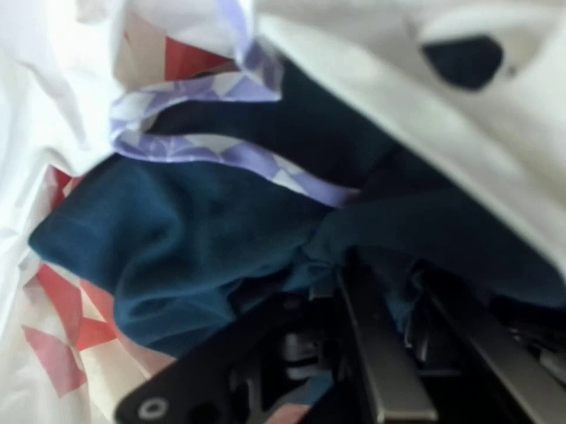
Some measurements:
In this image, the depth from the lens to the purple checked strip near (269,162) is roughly 14.0 cm.
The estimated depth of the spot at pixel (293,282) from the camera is 14.6 cm.
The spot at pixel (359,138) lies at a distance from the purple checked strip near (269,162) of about 3.0 cm.
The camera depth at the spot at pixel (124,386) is 22.8 cm.
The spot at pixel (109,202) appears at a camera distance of 16.1 cm.
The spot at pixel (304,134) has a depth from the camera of 14.4 cm.
